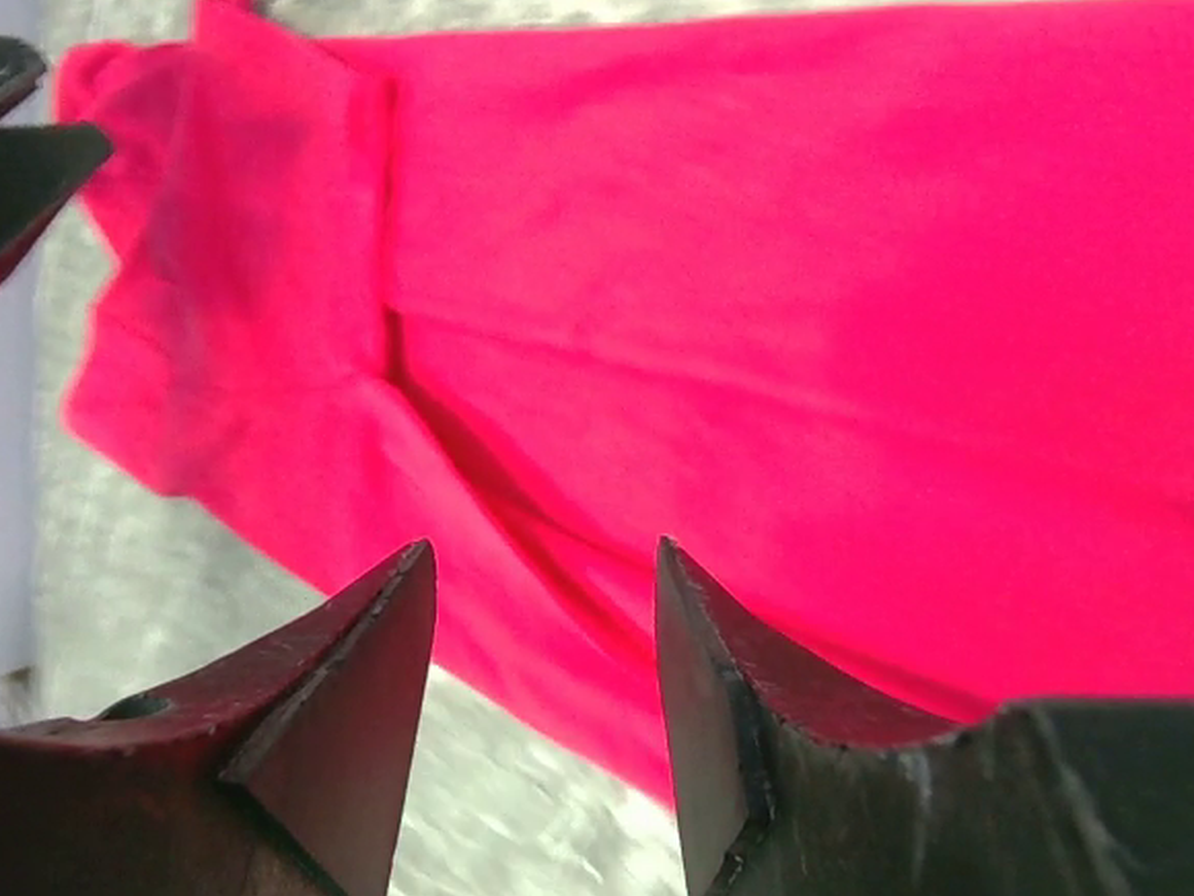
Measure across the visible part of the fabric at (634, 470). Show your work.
Physical span ≈ 23.6 cm
Opposite edges: (632, 781), (637, 29)
Apparent span = √((637 - 632)² + (781 - 29)²) = 752 px
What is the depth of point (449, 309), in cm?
29.6
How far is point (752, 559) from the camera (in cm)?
23.4
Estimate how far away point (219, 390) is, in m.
0.389
